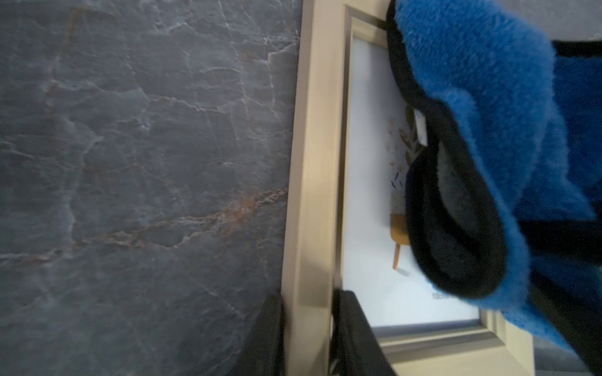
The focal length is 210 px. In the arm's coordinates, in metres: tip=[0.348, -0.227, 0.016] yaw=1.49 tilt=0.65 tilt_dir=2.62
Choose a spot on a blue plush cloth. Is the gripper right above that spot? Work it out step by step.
Blue plush cloth: at (486, 64)
Spot straight below the gripper: (302, 304)
Offset right in the picture: about 0.060 m
Offset up in the picture: about 0.092 m
Picture right, in the arm's axes = (cos(yaw), sin(yaw)) = (cos(1.49), sin(1.49)) = (0.081, 0.997)
Picture up, in the arm's axes = (-sin(yaw), cos(yaw)) = (-0.997, 0.081)
Move = offset right * picture right + offset up * picture up = 0.060 * (0.081, 0.997) + 0.092 * (-0.997, 0.081) = (-0.087, 0.067) m
Goal = tip + move = (0.348, -0.227) + (-0.087, 0.067) = (0.261, -0.160) m
Distance to move = sqrt((-0.087)^2 + 0.067^2) = 0.110 m
Lined up (within 0.02 m)? 0.110 >= 0.02, so no
